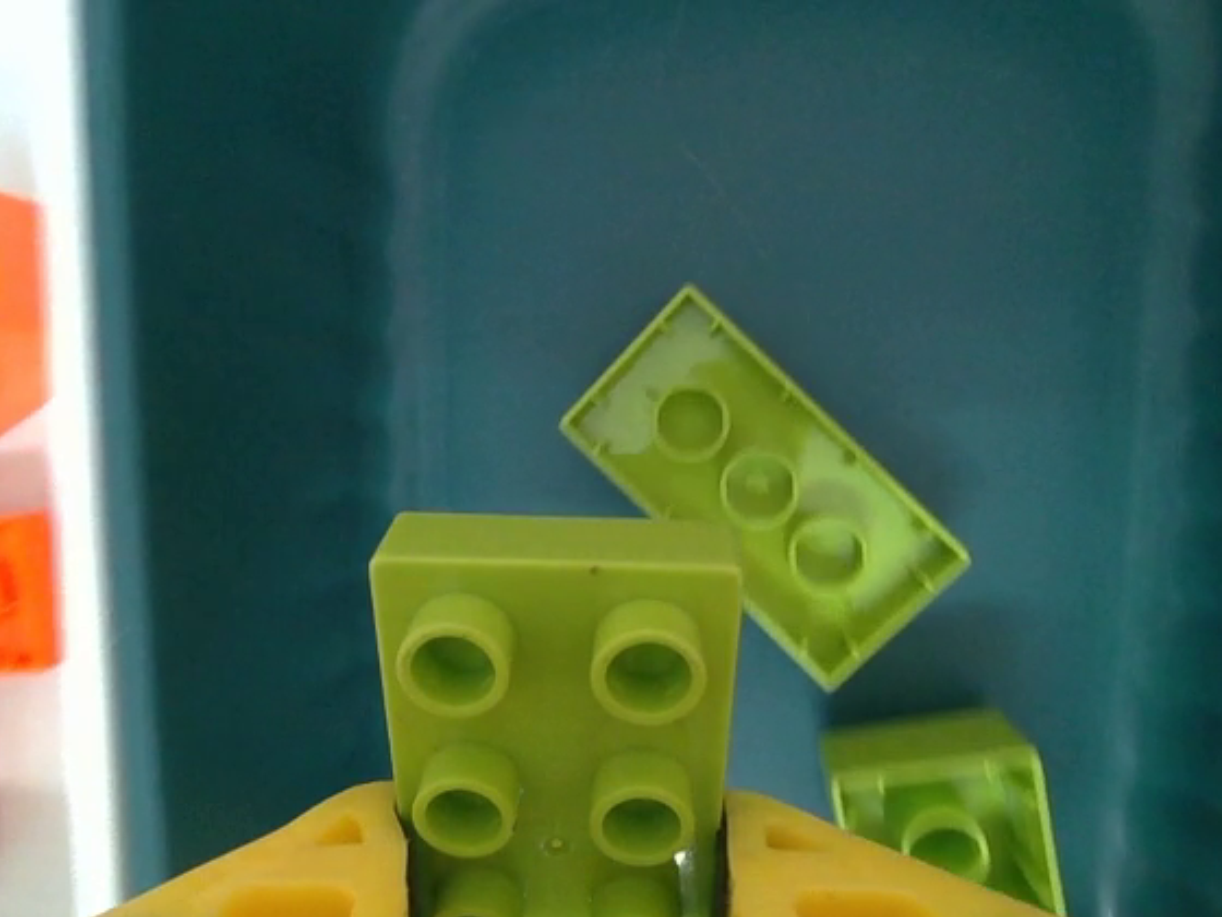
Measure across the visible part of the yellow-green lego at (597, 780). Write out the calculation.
True size ≈ 3.1 cm
Opposite edges: (393, 780), (725, 780)
Size in pixels = 725 - 393 = 332 px
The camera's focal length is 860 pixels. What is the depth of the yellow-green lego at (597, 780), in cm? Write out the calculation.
Depth = focal length × true size / size in pixels = 860 × 3.1 / 332 = 8.0 cm
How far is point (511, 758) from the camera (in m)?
0.079
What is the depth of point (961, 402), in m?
0.146
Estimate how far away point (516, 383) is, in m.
0.158
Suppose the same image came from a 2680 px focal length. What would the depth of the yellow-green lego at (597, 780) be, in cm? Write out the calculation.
Depth = focal length × true size / size in pixels = 2680 × 3.1 / 332 = 25.0 cm
